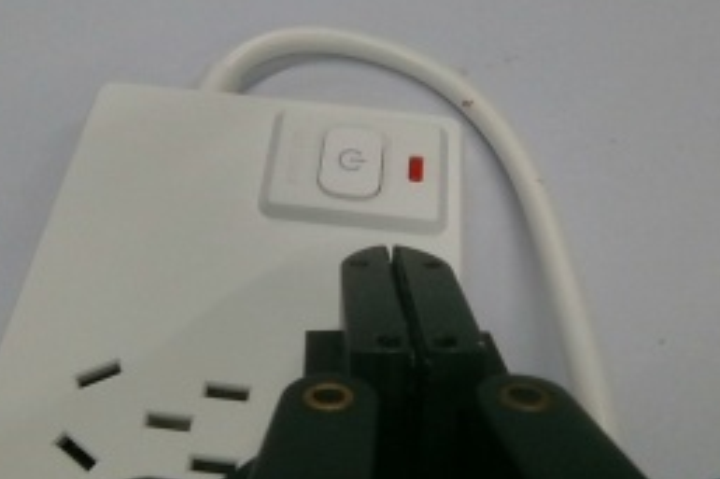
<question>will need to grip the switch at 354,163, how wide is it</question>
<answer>about 1.2 centimeters</answer>
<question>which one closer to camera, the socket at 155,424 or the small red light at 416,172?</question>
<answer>the socket</answer>
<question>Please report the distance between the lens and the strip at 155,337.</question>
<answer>about 11.2 centimeters</answer>
